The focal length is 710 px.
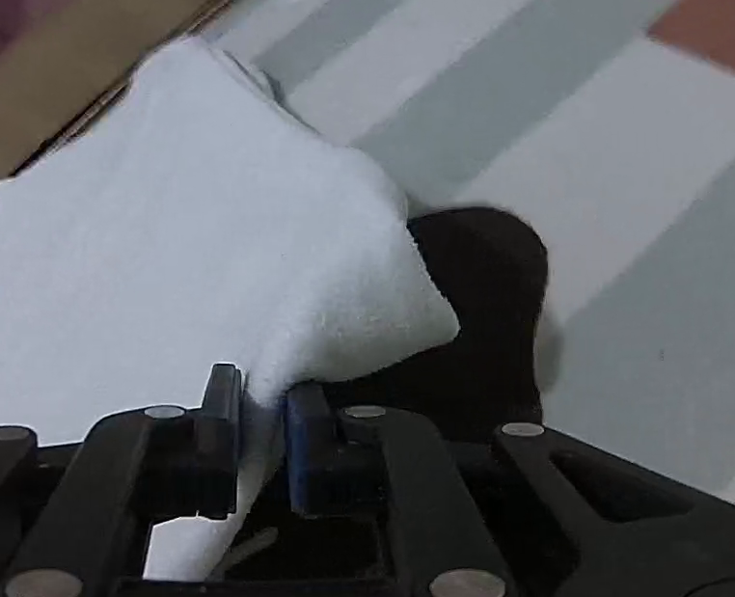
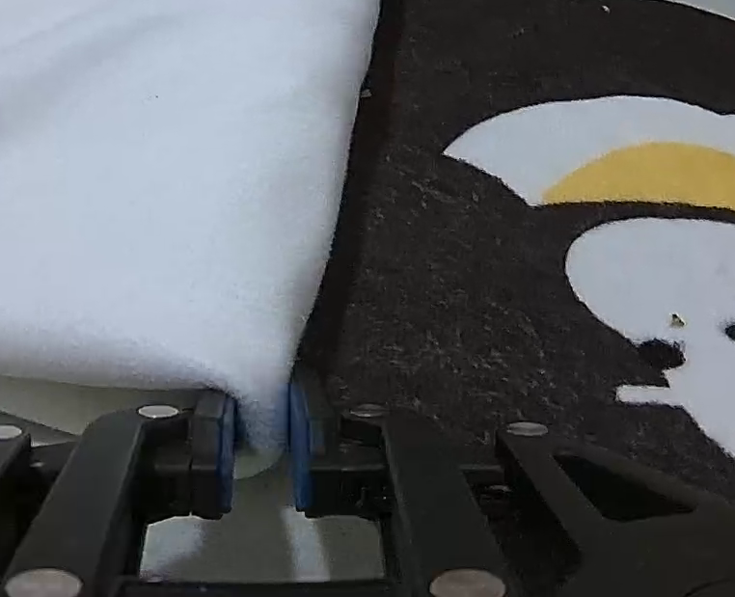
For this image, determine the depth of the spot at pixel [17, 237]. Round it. about 15 centimeters
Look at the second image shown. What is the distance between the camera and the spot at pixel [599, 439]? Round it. about 17 centimeters
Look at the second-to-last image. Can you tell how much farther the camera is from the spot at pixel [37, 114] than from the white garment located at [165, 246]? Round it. about 22 centimeters
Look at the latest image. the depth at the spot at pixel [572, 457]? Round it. about 9 centimeters
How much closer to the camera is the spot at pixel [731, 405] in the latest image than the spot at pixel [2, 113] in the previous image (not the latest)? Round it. 28 centimeters
